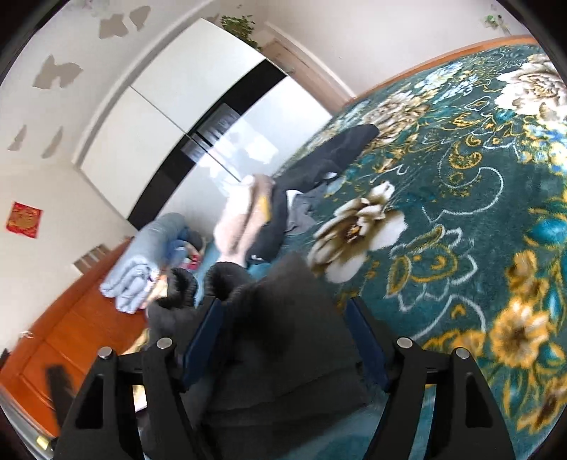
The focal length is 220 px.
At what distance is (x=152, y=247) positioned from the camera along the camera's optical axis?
1.046m

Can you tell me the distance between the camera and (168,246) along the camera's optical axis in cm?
123.8

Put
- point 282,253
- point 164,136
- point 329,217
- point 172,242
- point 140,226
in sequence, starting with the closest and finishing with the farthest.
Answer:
1. point 329,217
2. point 282,253
3. point 172,242
4. point 164,136
5. point 140,226

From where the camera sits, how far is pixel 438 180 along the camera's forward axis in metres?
0.187

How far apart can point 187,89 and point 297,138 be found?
3.828ft

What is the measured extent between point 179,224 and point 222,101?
1171 mm

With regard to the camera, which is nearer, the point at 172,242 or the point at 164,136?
the point at 172,242

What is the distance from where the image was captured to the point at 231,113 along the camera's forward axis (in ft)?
5.445

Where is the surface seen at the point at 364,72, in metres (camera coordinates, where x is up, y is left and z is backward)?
(2.267, -1.076, -2.055)

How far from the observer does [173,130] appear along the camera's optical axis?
163.2cm

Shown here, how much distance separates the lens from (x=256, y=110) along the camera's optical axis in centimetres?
167.5

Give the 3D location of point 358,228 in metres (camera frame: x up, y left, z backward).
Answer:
(0.019, -0.095, -0.263)

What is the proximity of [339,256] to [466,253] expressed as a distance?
15.2cm

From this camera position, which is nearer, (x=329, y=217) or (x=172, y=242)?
(x=329, y=217)

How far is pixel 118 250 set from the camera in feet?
4.637

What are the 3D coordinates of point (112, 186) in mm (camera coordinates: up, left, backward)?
(593, 1775, -1699)

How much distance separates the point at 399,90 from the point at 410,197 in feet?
2.225

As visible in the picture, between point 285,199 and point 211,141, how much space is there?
1.694 m

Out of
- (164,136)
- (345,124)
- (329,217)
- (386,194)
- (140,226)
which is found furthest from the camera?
(140,226)

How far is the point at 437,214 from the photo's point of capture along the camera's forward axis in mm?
165

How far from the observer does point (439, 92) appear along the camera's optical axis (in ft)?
1.003

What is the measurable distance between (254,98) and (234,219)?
1756 mm
